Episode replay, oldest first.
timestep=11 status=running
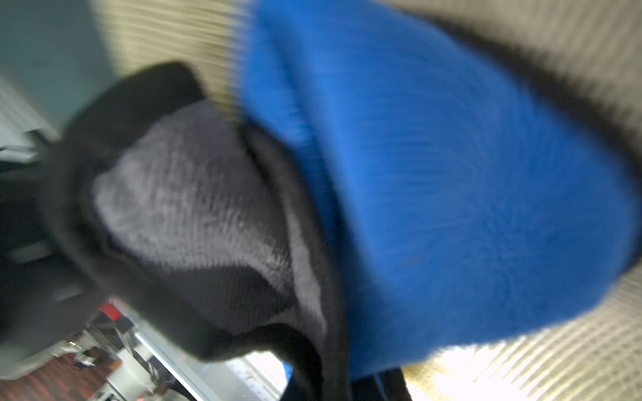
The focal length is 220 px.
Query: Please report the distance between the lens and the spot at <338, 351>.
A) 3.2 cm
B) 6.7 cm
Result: B
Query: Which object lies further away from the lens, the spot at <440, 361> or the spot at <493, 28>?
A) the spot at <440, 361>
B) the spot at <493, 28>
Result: A
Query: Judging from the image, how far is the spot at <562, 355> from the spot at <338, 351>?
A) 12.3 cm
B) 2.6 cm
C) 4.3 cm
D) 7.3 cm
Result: D
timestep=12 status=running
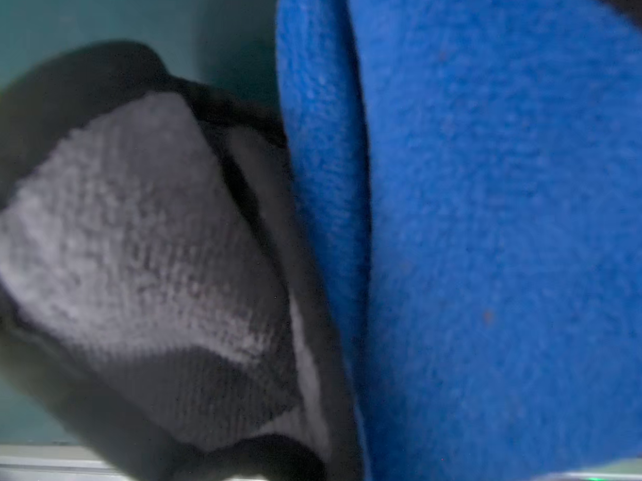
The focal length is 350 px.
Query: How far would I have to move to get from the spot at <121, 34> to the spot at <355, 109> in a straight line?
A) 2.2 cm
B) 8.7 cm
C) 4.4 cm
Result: B
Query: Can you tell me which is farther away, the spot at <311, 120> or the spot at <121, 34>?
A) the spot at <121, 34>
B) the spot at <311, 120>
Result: A
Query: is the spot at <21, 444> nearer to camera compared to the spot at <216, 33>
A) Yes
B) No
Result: B
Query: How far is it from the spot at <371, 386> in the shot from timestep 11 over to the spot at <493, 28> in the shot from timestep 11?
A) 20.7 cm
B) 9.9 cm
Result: B
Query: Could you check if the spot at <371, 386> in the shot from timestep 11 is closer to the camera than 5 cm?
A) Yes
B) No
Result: B
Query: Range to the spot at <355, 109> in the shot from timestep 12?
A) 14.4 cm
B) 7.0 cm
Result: B
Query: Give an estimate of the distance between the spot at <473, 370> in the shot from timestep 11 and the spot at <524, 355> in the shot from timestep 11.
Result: 2.1 cm
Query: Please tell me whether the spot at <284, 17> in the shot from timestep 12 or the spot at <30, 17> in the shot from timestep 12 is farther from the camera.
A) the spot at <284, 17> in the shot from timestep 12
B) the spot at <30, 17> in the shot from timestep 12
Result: B
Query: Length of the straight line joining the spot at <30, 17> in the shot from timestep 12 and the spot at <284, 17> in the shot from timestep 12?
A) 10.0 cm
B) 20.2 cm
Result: A
